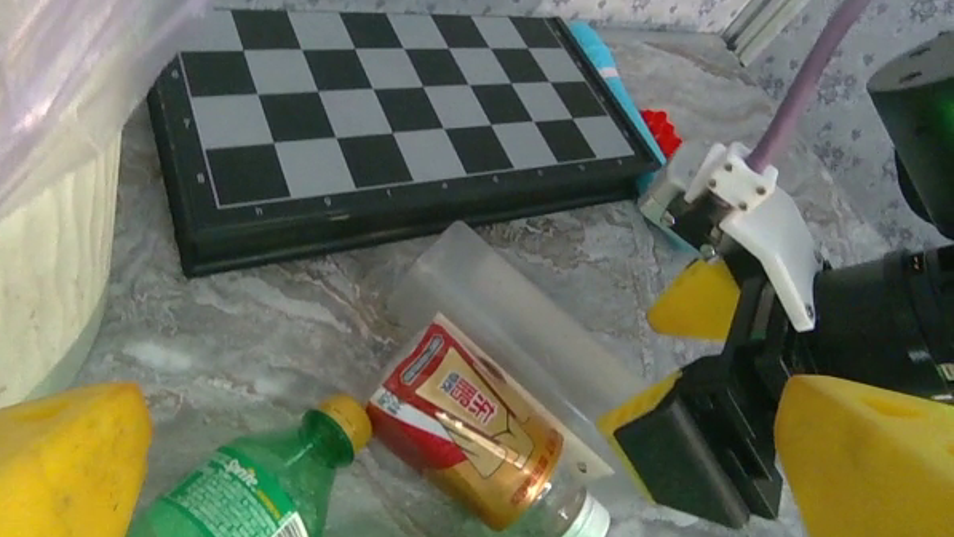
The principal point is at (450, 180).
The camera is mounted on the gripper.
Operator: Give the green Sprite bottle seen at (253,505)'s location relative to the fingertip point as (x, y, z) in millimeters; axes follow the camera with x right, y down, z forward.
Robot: -78, 92, 149
